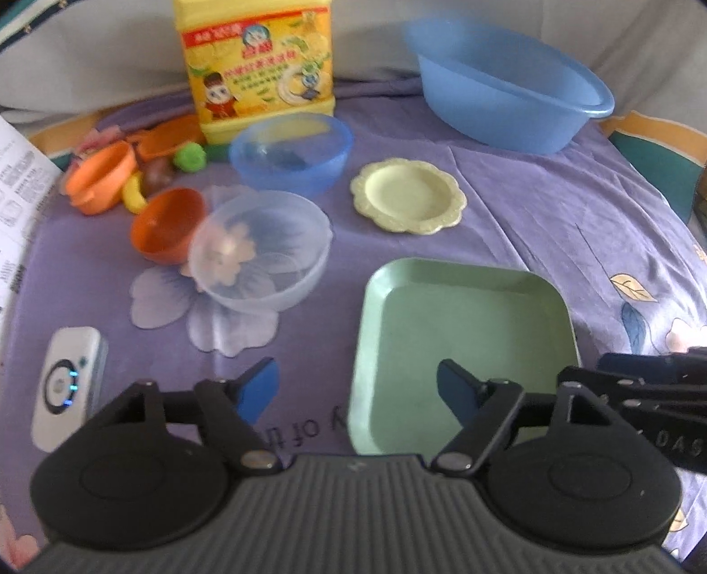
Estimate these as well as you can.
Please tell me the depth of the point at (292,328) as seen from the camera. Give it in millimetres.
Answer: 207 mm.
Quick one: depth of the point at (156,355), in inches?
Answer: 7.7 in.
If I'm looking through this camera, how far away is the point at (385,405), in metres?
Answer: 0.178 m.
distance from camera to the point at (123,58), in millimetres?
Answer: 272 mm.
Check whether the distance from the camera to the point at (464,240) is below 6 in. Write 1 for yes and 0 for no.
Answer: 0
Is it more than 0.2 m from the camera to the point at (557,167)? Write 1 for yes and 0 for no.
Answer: 1
